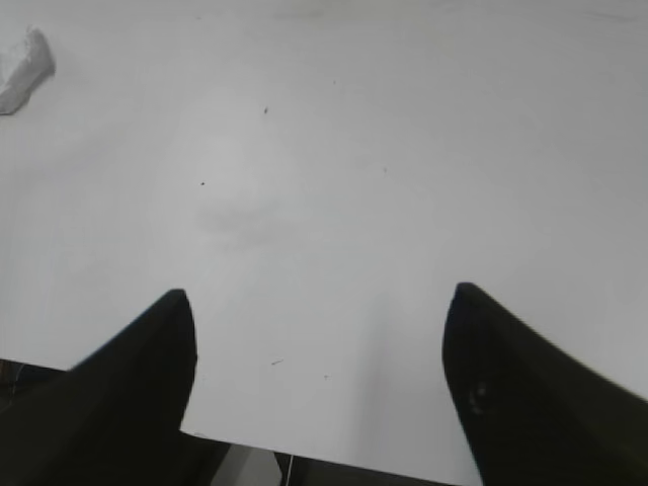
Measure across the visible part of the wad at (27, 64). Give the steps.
Actual size ≈ 4.7 cm
Opposite edges: (27, 28), (27, 101)
Size in the image = 101 − 28 = 73 px
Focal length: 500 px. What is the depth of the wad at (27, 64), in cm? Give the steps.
Distance = focal length × actual size / size in the image = 500 × 4.7 / 73 = 32.2 cm
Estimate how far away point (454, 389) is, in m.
0.115
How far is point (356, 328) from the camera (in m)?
0.318
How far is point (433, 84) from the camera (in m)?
0.338
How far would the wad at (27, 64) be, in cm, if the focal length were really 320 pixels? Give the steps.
Distance = focal length × actual size / size in the image = 320 × 4.7 / 73 = 20.6 cm
